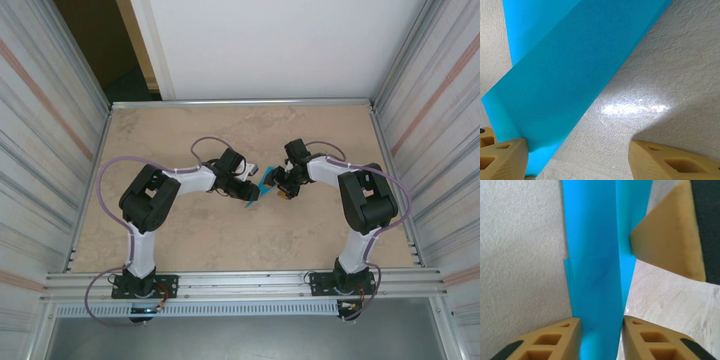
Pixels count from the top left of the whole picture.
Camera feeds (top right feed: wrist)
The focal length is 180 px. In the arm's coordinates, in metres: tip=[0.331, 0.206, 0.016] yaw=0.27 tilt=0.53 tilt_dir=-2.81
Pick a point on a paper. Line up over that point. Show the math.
Paper: at (571, 63)
Going straight down, the gripper lands at: (590, 132)
Error right in the image ~ -0.004 m
Error up in the image ~ 0.046 m
Image right, in the arm's axes = (cos(yaw), sin(yaw)) = (cos(0.27), sin(0.27)) = (0.964, 0.267)
Image up, in the arm's axes = (-sin(yaw), cos(yaw)) = (-0.267, 0.964)
Move = error right * image right + error up * image up = -0.004 * (0.964, 0.267) + 0.046 * (-0.267, 0.964) = (-0.016, 0.043) m
Target = tip + move = (0.331, 0.206) + (-0.016, 0.043) = (0.315, 0.249) m
Length of the move = sqrt((-0.016)**2 + 0.043**2) = 0.046 m
Lined up to begin with (within 0.02 m)? 0.046 >= 0.02, so no
